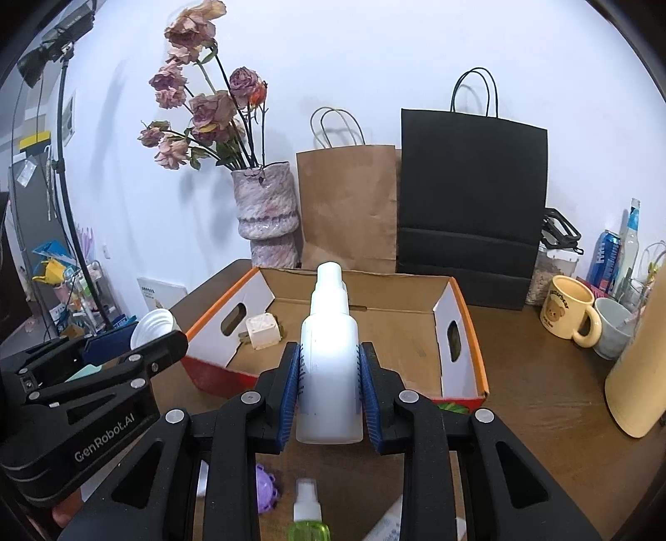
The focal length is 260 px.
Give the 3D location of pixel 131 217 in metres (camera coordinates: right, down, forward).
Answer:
(-0.846, -0.274, 0.825)

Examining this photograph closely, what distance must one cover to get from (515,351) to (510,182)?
0.258 m

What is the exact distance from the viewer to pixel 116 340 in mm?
127

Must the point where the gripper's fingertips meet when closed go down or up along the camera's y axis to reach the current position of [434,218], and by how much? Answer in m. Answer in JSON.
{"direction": "up", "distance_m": 0.138}

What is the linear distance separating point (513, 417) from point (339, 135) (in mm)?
554

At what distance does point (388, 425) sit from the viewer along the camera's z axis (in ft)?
0.215

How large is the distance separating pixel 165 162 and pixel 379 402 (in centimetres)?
51.1

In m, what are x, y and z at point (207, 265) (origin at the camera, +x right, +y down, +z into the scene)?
(-0.398, -0.055, 0.768)

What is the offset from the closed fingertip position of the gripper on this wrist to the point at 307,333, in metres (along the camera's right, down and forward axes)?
(-0.011, -0.013, -0.013)

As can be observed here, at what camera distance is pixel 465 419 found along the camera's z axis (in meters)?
0.065

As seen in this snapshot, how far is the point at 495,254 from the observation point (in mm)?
360

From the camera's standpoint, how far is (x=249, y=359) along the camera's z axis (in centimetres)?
32.9

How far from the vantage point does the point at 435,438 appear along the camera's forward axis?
0.053 metres

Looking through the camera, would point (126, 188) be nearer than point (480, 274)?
No

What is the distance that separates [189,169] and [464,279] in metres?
0.760

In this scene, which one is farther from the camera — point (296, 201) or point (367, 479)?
point (296, 201)

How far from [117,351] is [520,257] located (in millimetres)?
524

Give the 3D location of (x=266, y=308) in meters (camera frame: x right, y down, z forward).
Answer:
(-0.109, 0.046, 0.431)

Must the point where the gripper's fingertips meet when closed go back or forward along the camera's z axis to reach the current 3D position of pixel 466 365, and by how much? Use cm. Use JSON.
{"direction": "forward", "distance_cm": 9.8}

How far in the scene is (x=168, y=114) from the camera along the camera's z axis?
0.547 m

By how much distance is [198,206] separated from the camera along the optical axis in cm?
67.1

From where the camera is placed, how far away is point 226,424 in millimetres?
59

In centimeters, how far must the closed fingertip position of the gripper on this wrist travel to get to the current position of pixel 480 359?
17.1

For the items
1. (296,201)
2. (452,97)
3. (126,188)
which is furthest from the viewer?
(126,188)

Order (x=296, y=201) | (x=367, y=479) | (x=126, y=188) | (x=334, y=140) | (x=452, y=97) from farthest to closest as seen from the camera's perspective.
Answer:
(x=126, y=188), (x=296, y=201), (x=334, y=140), (x=452, y=97), (x=367, y=479)

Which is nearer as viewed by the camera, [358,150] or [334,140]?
[358,150]

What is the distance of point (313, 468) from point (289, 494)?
0.036 meters
